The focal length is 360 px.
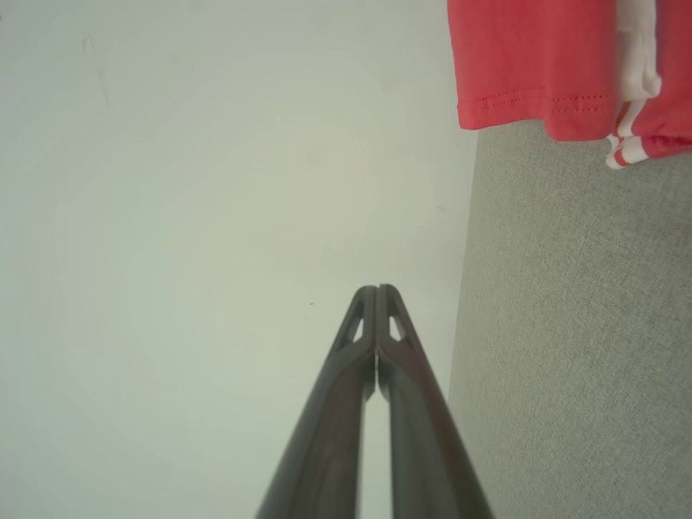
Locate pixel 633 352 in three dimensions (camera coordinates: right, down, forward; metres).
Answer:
(0.135, 0.044, 0.148)

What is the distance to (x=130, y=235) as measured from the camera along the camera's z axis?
61.6 cm

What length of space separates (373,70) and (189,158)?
0.308 m

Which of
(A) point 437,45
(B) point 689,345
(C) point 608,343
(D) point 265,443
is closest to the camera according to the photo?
(B) point 689,345

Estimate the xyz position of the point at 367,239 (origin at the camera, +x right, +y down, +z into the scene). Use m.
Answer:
(0.038, -0.034, 0.617)

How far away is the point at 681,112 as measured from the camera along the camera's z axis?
0.124m

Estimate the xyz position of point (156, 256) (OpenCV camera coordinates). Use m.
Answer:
(-0.313, -0.003, 0.632)

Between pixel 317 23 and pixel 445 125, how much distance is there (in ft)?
0.735

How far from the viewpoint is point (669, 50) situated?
0.128m

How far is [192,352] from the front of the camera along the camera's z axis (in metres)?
0.705

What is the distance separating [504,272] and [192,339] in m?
0.598

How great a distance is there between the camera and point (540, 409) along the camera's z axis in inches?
9.07

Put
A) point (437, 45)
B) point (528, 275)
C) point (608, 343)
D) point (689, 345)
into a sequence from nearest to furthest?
point (689, 345), point (608, 343), point (528, 275), point (437, 45)

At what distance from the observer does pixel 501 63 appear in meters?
0.180

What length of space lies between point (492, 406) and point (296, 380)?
18.95 inches

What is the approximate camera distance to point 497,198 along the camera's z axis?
0.324m

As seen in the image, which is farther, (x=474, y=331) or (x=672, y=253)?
(x=474, y=331)

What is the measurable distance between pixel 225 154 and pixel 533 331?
0.518 meters

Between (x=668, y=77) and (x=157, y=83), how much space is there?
602 mm

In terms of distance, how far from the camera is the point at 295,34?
1.721 ft

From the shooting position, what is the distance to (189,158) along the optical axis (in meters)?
0.592

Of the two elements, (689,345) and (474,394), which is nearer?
(689,345)

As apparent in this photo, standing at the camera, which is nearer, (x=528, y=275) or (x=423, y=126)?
(x=528, y=275)
